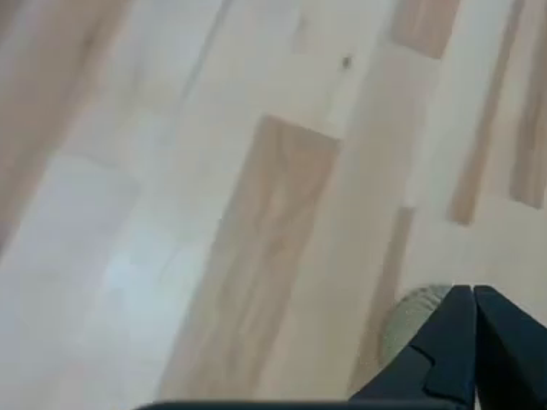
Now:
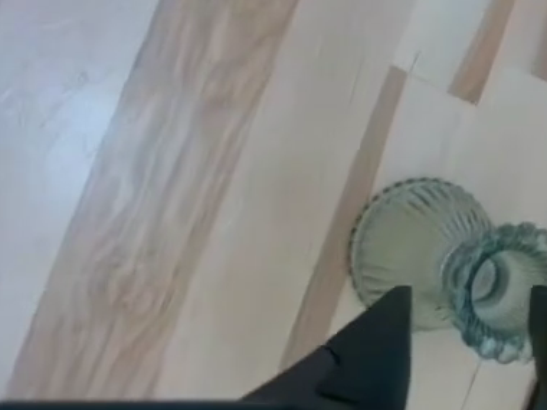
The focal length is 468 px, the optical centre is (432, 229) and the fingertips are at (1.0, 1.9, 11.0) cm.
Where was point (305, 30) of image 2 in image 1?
[337, 190]
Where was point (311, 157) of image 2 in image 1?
[346, 280]
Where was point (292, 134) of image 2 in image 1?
[331, 264]
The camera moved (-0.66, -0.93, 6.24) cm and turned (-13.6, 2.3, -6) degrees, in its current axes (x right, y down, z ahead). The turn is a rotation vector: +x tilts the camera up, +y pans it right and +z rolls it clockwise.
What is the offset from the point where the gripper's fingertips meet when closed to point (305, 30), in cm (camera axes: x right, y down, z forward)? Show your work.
Match in image 1: (337, 190)
Lens distortion: small
Without the rotation = (337, 190) rotated by (13.6, -2.3, 6) degrees = (323, 61)
Parallax in y = 61 − 30 = 31 px
Pixels from centre = 61 − 229 = -168 px
Depth = (focal length × move down − pixels from centre × move ahead) ÷ parallax = (468 × (-0.93) − (-168) × 6.24) ÷ 31 = (-435.24 − (-1048.32)) ÷ 31 = 613.08 ÷ 31 = 19.8 cm
Right of the camera = (x − centre x) × depth ÷ focal length = (305 − 432) × 19.8 ÷ 468 = -5.4 cm
Down from the camera = (y − centre y) × depth ÷ focal length = (30 − 229) × 19.8 ÷ 468 = -8.4 cm
Offset = (right, down, depth) − fingertips = (-5.4, -8.4, 19.8) − (1.0, 1.9, 11.0) = (-6.4, -10.3, 8.8) cm
If I closed now, would that point be between the fingertips? no
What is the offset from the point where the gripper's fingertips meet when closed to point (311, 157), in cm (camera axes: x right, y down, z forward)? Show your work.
Match in image 1: (346, 280)
Lens distortion: small
Without the rotation = (346, 280) rotated by (13.6, -2.3, 6) degrees = (327, 158)
Parallax in x = 327 − 311 = 16 px
Pixels from centre = 327 − 432 = -105 px
Depth = (focal length × move right − pixels from centre × move ahead) ÷ parallax = (468 × (-0.66) − (-105) × 6.24) ÷ 16 = (-308.88 − (-655.2)) ÷ 16 = 346.32 ÷ 16 = 21.6 cm
Right of the camera = (x − centre x) × depth ÷ focal length = (311 − 432) × 21.6 ÷ 468 = -5.6 cm
Down from the camera = (y − centre y) × depth ÷ focal length = (157 − 229) × 21.6 ÷ 468 = -3.3 cm
Offset = (right, down, depth) − fingertips = (-5.6, -3.3, 21.6) − (1.0, 1.9, 11.0) = (-6.6, -5.2, 10.6) cm
If I closed now, would that point be between the fingertips? no
